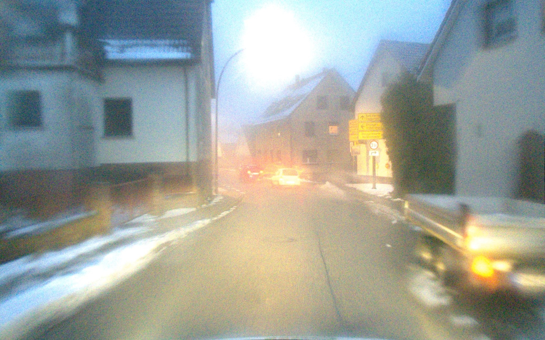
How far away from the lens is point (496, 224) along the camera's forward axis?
4926 millimetres

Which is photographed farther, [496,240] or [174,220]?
[174,220]

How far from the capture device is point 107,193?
9.38 meters

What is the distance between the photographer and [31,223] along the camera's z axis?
712 cm

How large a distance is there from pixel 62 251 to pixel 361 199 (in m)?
17.2

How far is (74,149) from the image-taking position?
1267cm

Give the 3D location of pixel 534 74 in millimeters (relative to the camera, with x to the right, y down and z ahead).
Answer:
(6447, -2228, 11465)

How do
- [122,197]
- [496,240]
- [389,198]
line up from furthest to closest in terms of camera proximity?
[389,198] > [122,197] > [496,240]

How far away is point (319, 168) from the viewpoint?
166ft

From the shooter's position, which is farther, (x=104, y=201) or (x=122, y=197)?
(x=122, y=197)

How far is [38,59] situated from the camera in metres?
12.4

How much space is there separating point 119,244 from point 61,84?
20.5 feet

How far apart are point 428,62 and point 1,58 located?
1393 cm

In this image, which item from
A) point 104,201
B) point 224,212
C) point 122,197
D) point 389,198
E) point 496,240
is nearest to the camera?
point 496,240

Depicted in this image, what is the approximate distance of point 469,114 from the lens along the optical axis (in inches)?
538

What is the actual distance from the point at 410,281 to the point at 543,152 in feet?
20.6

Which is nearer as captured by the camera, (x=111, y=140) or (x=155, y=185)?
(x=155, y=185)

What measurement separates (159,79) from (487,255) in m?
12.6

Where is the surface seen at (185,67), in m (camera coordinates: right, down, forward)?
(-3.03, -3.13, 15.15)

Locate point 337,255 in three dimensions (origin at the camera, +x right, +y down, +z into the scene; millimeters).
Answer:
(1078, 1490, 8087)

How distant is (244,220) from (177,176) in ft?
11.4

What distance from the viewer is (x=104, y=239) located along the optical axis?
28.1 feet

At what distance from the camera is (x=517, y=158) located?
11.2 meters
